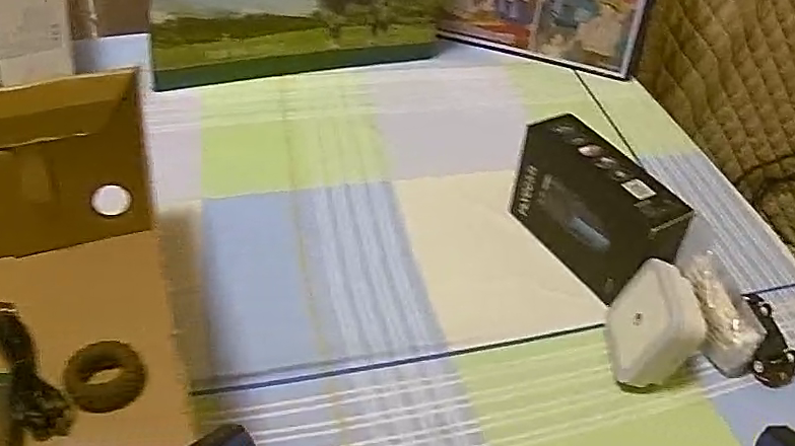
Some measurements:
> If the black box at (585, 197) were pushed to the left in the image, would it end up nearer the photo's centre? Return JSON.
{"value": "yes"}
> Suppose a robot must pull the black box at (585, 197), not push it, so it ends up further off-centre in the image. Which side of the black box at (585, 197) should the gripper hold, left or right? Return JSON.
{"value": "right"}
